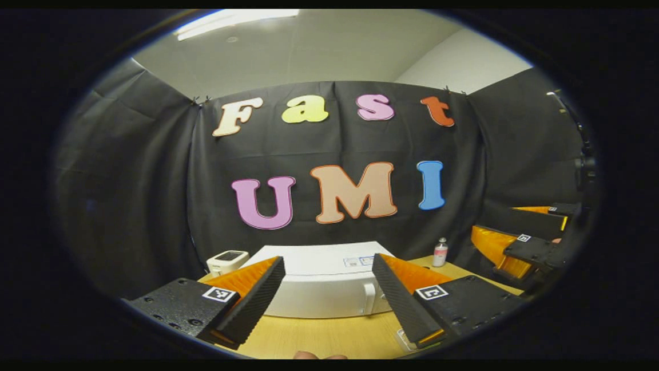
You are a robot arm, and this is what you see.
From the lens, the point at column 357, row 94 is about 76 cm away.
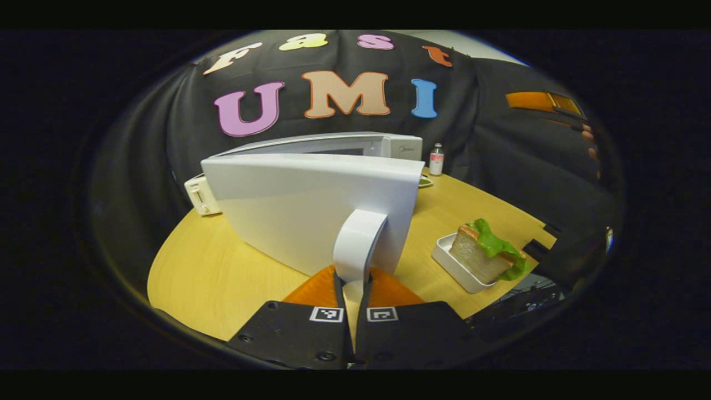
From the lens, the point at column 254, row 262 is about 29 cm away.
